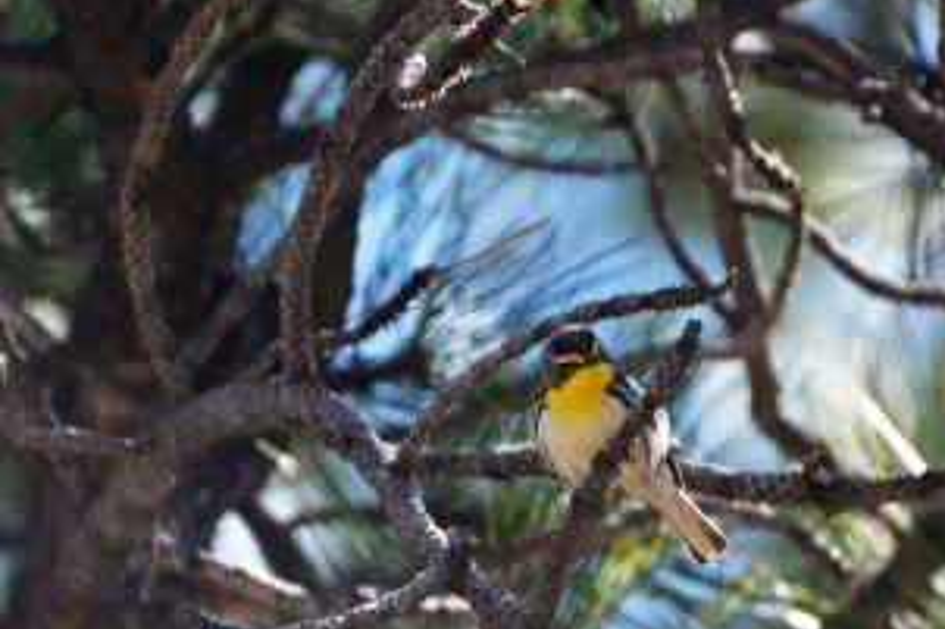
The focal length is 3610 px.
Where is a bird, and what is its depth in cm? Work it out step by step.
Pixel: (599, 417)
Edge pixels: (546, 348), (718, 558)
Size in pixels = √((718 - 546)² + (558 - 348)²) = 271 px
True size ≈ 13.3 cm
Depth = focal length · true size / size in pixels = 3610 · 13.3 / 271 = 177.2 cm
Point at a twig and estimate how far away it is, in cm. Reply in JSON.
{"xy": [192, 54], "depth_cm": 156.4}
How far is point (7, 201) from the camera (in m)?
2.065
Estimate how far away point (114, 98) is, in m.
1.893
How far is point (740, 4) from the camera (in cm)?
195.0
